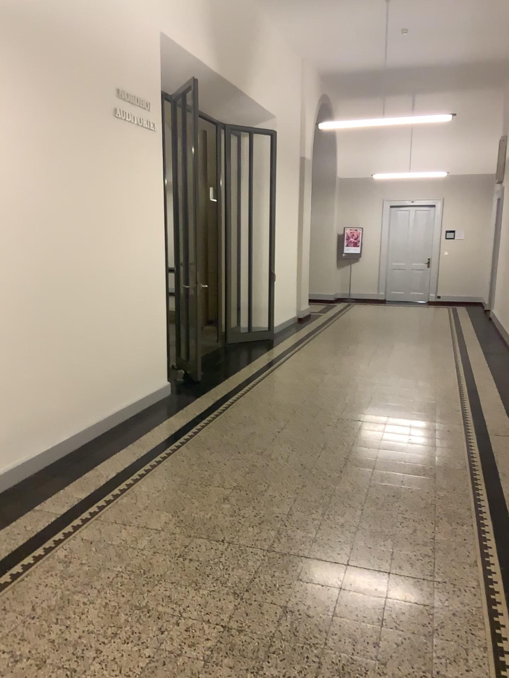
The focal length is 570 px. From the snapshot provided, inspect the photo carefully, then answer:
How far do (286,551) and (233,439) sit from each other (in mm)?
1622

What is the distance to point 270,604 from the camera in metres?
2.43

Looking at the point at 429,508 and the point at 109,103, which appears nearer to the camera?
the point at 429,508

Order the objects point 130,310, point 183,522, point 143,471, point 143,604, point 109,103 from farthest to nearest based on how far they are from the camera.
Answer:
point 130,310 > point 109,103 > point 143,471 > point 183,522 > point 143,604

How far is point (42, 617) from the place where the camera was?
2.33m

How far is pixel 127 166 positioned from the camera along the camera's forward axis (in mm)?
4602

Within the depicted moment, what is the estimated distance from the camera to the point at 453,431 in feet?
14.9

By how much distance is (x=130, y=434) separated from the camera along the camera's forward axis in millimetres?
4480

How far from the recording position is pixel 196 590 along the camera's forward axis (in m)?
2.52

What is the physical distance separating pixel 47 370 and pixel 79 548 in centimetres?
140

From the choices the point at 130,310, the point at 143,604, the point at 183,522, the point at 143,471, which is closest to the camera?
the point at 143,604

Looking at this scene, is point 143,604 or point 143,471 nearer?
point 143,604

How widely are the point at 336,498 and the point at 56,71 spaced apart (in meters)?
3.28

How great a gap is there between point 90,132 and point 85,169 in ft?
0.92

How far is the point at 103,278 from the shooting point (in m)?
4.41

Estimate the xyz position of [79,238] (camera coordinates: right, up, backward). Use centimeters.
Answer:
(-126, 68, -410)

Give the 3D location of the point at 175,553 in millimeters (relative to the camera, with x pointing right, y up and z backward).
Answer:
(-391, -1106, -2818)

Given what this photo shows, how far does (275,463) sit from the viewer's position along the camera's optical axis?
13.0ft

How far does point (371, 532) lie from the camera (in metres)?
3.03

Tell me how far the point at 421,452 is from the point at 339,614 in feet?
6.51

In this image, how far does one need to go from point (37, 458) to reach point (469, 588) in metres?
2.75

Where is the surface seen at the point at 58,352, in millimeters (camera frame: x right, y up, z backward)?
(-1361, -145, -3947)

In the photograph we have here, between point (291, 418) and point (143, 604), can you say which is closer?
point (143, 604)
